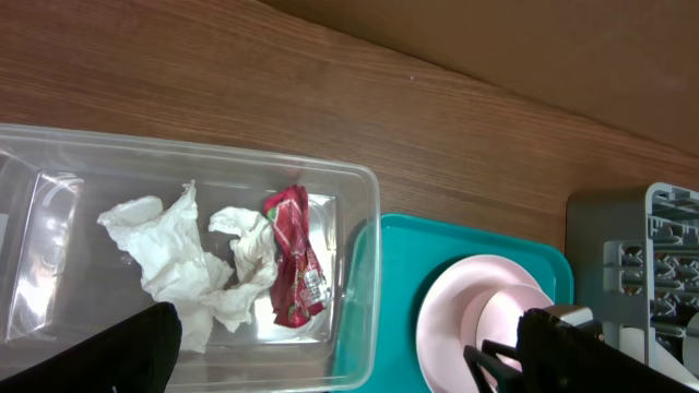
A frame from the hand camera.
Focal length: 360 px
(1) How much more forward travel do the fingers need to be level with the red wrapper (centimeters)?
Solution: About 21.9 cm along the axis.
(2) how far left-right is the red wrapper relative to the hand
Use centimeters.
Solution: My estimate is 5.8 cm to the left.
